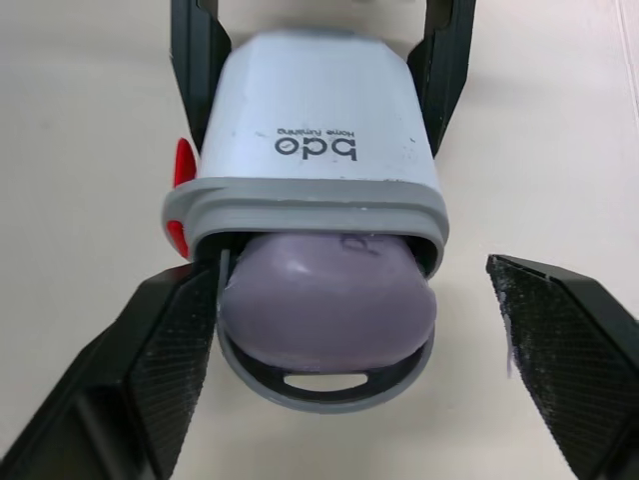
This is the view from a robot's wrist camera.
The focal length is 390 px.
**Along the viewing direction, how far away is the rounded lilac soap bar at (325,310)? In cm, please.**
8.4

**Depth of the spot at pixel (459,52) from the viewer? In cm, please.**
11.8

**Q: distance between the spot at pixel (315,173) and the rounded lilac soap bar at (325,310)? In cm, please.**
3.1

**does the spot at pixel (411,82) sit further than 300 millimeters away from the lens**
no

